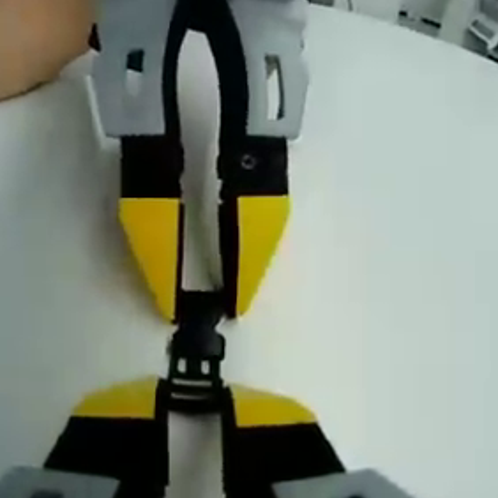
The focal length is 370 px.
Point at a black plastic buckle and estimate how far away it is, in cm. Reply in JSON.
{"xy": [195, 385], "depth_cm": 12.8}
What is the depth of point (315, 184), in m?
0.21
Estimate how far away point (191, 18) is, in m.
0.14
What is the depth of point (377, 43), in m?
0.41
